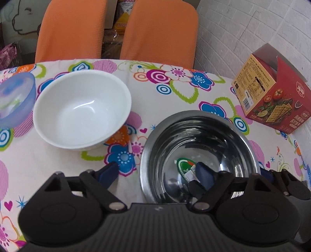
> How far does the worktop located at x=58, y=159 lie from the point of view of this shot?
I'd estimate 13.7 centimetres.
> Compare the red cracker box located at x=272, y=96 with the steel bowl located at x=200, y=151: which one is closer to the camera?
It's the steel bowl.
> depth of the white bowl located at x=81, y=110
About 18.2 centimetres.
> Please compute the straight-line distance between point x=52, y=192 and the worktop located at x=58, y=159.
~10.0 centimetres
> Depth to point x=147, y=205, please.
6.0 centimetres, roughly.
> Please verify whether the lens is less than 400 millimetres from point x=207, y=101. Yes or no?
Yes.
